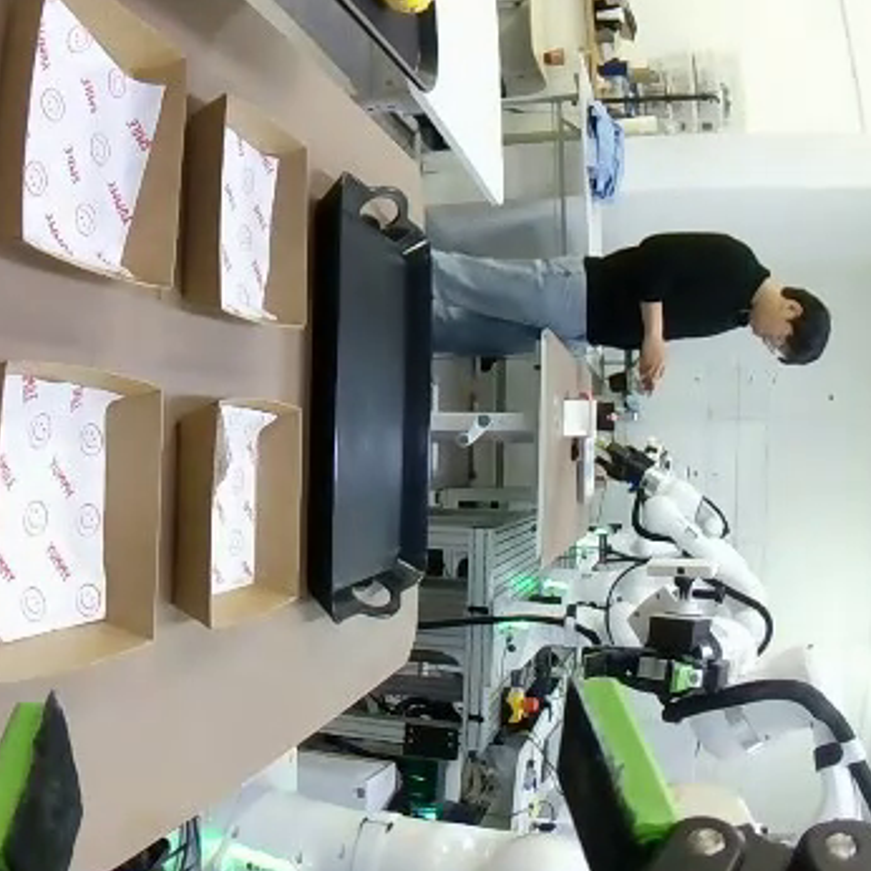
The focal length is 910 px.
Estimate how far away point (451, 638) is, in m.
2.249
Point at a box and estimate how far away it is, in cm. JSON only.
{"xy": [134, 419], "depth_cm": 49.9}
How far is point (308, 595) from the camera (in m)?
0.766
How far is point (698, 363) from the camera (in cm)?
461.9
